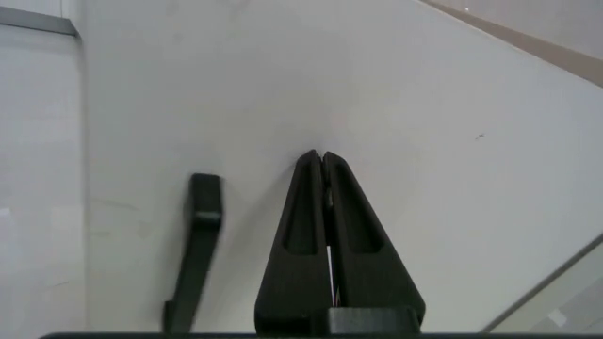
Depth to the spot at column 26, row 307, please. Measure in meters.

0.63

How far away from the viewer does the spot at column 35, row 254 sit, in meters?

0.72

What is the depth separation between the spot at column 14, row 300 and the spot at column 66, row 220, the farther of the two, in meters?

0.18

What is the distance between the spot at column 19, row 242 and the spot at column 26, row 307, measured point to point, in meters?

0.18

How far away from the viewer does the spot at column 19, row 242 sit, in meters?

0.73

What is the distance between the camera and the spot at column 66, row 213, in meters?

0.83

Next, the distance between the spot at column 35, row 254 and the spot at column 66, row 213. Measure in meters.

0.14

